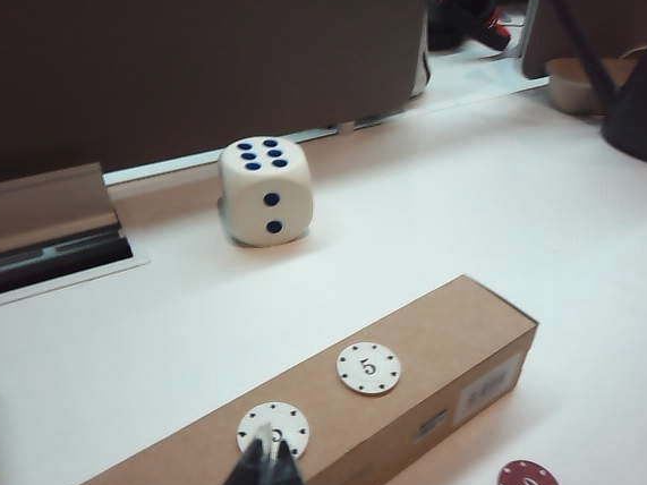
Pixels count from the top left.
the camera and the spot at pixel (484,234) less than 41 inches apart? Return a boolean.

true

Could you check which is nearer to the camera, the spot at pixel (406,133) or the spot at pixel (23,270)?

the spot at pixel (23,270)

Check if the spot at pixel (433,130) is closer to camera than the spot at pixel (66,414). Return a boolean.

false

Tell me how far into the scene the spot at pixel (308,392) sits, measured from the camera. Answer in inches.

about 11.7 inches

